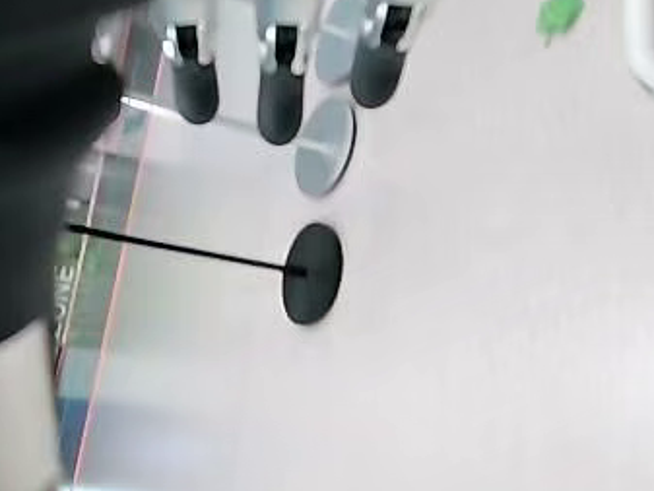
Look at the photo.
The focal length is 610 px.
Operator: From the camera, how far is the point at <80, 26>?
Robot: The depth is 6.3 cm.
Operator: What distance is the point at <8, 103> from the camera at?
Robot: It's roughly 6.1 cm from the lens.
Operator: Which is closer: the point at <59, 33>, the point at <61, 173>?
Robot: The point at <59, 33>.
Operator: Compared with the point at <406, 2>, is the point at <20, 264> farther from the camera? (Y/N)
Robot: N
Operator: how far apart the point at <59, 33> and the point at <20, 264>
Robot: 4.4 cm or so.
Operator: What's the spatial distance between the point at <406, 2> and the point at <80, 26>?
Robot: About 10.3 cm apart.
